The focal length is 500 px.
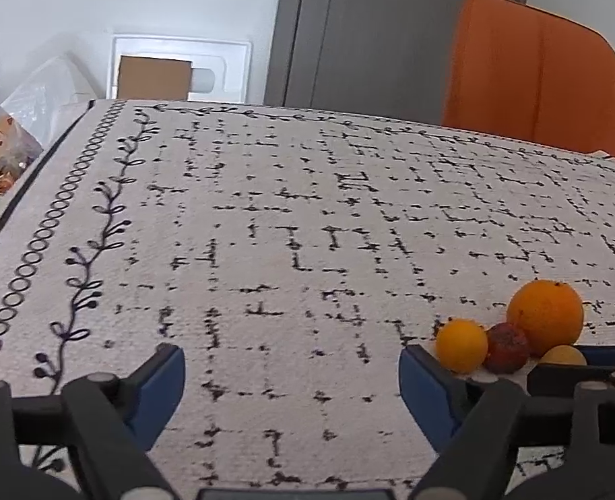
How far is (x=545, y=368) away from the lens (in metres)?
0.20

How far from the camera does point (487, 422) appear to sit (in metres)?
0.08

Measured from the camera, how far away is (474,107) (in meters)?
0.70

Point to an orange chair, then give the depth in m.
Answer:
[543,76], 0.798 m

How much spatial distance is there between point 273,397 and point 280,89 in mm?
1589

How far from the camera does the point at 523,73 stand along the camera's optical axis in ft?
2.52

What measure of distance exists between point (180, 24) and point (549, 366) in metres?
1.60

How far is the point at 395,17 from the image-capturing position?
1.57 meters

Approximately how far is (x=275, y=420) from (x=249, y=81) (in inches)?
62.66

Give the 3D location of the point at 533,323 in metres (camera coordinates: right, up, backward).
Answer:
(0.113, -0.037, -0.232)

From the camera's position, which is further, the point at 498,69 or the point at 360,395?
the point at 498,69

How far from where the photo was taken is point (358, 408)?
0.20m

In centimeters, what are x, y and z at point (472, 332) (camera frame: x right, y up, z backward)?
(7.6, -3.8, -22.0)

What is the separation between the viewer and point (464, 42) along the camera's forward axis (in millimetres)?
682

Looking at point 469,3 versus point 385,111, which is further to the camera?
point 385,111

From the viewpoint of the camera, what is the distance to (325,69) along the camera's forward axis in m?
1.64

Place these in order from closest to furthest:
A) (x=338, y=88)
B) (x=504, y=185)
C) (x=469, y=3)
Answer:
1. (x=504, y=185)
2. (x=469, y=3)
3. (x=338, y=88)

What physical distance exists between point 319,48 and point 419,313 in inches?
60.01
